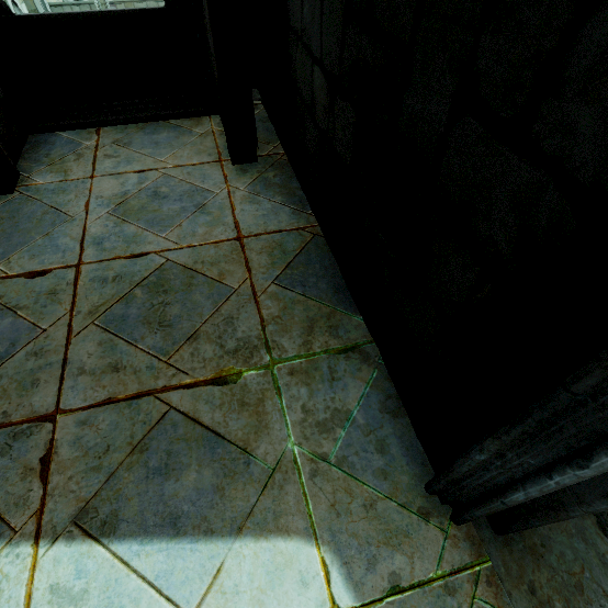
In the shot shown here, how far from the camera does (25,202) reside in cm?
310

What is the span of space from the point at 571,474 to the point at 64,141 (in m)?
4.84

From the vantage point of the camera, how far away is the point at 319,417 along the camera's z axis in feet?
6.22

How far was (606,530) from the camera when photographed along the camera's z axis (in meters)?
1.53

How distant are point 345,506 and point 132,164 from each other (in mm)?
3551

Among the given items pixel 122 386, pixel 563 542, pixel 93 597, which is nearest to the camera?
pixel 93 597

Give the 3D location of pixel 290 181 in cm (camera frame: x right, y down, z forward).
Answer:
(-13, -114, 337)

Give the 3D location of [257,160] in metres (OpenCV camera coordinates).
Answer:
(-0.47, -1.41, 3.57)

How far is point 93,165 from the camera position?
3.50 metres

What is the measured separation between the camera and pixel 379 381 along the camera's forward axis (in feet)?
6.71

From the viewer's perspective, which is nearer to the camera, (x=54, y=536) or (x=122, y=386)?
(x=54, y=536)

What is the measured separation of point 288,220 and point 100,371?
1.80m

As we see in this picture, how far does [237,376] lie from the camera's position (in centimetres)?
205

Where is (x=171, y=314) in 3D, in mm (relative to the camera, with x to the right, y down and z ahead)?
(-884, 76, 2337)

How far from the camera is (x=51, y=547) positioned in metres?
1.49

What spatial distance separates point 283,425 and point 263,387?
0.83ft

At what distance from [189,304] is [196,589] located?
158 centimetres

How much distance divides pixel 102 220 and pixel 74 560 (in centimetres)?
245

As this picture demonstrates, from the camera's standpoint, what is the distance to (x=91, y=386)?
1.99 m

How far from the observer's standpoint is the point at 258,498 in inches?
64.3

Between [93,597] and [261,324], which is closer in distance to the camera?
[93,597]

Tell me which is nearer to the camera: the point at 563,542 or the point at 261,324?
the point at 563,542

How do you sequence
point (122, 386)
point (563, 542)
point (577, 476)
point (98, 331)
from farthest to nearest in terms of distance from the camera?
1. point (98, 331)
2. point (122, 386)
3. point (563, 542)
4. point (577, 476)
